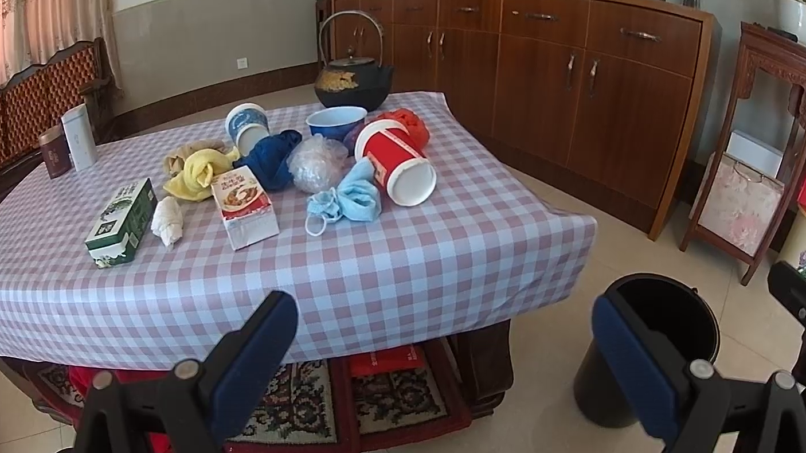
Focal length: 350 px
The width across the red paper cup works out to 2 inches.
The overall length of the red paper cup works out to 4 inches.
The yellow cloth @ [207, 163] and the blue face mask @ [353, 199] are 7 inches apart.
